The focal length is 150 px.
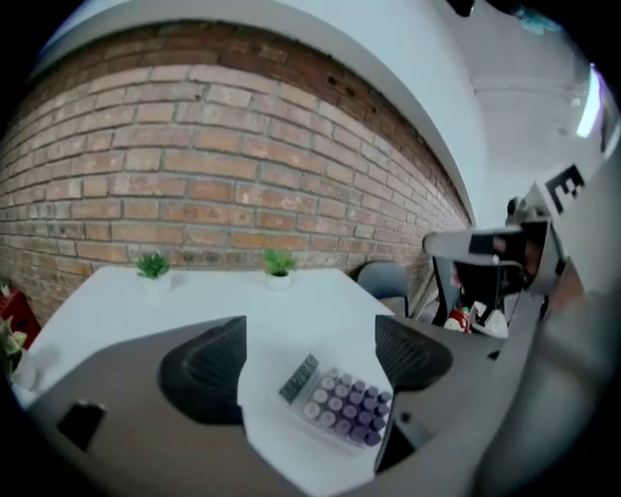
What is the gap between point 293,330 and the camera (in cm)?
25.0

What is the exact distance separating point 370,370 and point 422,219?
36.12 inches

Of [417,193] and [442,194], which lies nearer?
[417,193]

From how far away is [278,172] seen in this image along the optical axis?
0.353 metres

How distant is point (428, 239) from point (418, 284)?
1330mm

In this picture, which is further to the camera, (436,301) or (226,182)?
(436,301)

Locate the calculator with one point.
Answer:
(335, 399)

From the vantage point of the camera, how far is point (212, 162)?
0.905 feet

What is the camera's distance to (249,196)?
13.54 inches

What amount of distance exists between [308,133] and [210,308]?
487 millimetres

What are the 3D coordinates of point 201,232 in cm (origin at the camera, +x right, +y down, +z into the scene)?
(-27.5, -3.7, 31.7)

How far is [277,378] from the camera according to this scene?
0.161 meters

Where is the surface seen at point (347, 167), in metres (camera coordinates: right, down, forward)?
(0.121, -0.261, 0.436)

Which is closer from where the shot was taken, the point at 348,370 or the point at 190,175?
the point at 348,370

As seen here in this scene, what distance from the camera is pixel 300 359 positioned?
197 mm

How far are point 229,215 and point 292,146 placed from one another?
0.246 metres

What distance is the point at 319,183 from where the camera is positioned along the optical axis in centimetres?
41.5

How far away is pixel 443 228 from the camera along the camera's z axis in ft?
3.391
